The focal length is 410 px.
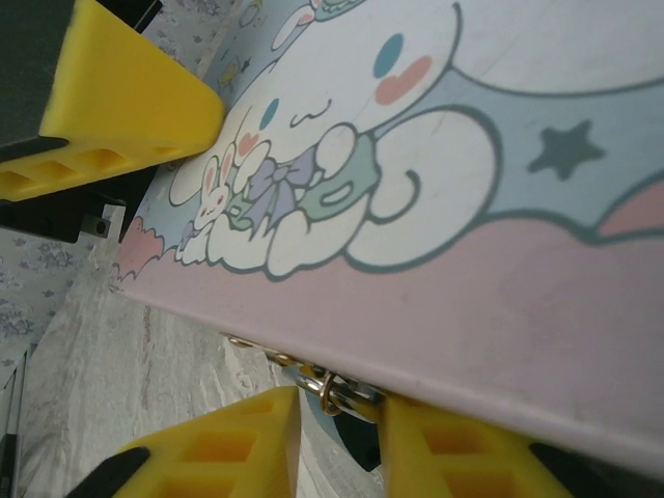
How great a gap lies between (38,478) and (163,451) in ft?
1.199

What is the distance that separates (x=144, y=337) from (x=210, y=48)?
55.3 cm

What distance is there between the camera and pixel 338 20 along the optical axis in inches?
3.12

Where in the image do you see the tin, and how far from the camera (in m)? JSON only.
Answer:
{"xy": [467, 271], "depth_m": 0.035}

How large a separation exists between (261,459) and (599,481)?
0.047 metres

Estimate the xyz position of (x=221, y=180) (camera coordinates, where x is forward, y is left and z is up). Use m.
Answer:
(0.088, 0.024, 0.015)

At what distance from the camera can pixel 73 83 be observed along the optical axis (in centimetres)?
8.7

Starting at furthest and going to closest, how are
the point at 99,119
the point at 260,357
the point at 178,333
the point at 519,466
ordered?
the point at 178,333 > the point at 260,357 > the point at 99,119 > the point at 519,466

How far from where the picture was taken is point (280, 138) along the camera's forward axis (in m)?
0.076

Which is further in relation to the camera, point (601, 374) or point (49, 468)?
point (49, 468)

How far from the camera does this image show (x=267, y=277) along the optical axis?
58mm

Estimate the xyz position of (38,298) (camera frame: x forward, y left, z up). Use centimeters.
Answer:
(60.8, 44.7, -7.4)

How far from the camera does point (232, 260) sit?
0.067 metres

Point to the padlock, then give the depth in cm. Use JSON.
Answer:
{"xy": [334, 392], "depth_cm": 8.2}

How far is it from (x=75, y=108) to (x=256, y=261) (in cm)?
6.1

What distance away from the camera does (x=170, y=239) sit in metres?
0.095

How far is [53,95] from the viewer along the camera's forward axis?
0.087 metres

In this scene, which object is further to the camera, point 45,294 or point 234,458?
point 45,294

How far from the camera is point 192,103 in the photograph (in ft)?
0.342
